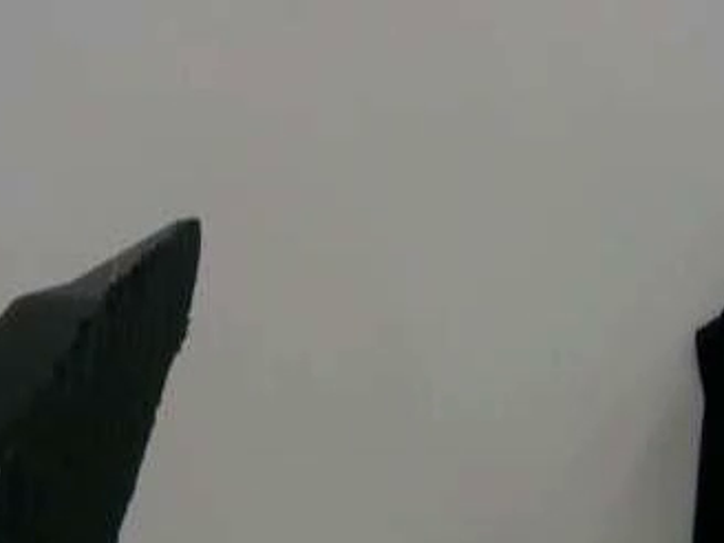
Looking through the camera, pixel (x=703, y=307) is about 44.6 centimeters away.
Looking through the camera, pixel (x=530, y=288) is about 45.3 centimeters away.
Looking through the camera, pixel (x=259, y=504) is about 47.5 centimeters away.
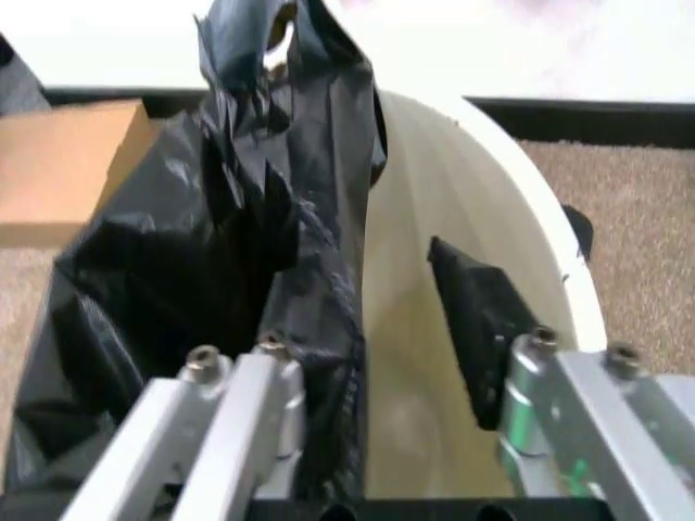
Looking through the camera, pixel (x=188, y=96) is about 58.5 centimeters away.
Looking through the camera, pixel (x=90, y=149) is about 56.0 centimeters away.
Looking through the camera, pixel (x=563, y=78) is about 41.7 centimeters away.
